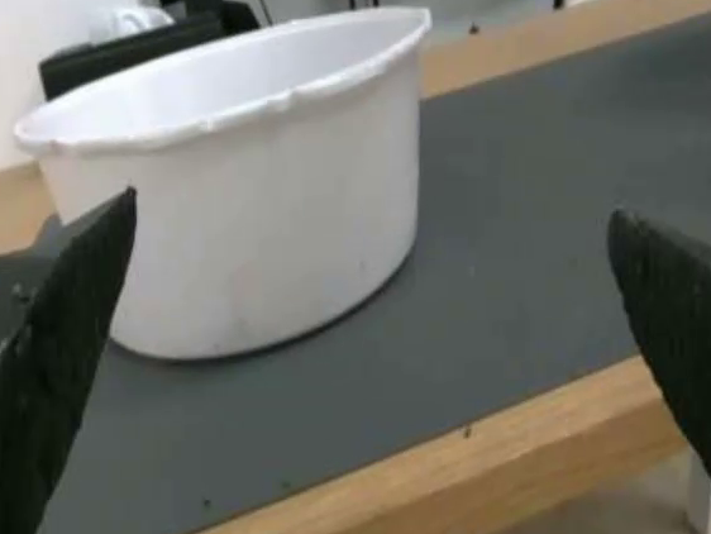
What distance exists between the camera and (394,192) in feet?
1.004

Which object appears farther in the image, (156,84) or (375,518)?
(156,84)

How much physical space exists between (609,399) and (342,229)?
4.81 inches

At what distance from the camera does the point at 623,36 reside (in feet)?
2.203

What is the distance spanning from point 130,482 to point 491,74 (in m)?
0.513

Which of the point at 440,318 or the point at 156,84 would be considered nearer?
the point at 440,318

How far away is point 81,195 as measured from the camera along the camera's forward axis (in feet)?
0.862

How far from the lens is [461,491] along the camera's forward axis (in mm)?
225

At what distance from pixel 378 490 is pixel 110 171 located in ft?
0.472

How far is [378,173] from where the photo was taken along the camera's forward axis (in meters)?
0.290

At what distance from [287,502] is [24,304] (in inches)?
5.95

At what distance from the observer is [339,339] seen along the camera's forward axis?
29.5 centimetres

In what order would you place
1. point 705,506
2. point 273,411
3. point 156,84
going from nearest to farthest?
1. point 273,411
2. point 156,84
3. point 705,506

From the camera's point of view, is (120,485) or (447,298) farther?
(447,298)

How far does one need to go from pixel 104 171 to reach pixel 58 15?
1.923 feet

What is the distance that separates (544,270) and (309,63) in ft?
0.657

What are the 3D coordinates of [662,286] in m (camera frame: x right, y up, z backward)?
(0.054, -0.002, -0.111)

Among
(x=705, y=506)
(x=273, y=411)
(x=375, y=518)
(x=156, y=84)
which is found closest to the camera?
(x=375, y=518)

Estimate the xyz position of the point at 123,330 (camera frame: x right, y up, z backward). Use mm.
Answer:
(-117, -24, -304)

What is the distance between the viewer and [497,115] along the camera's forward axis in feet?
1.714

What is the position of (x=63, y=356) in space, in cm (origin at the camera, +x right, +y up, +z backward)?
(-4.7, -1.1, -9.7)

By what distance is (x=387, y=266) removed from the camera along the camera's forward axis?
1.041 ft

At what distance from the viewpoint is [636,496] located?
1.279 meters
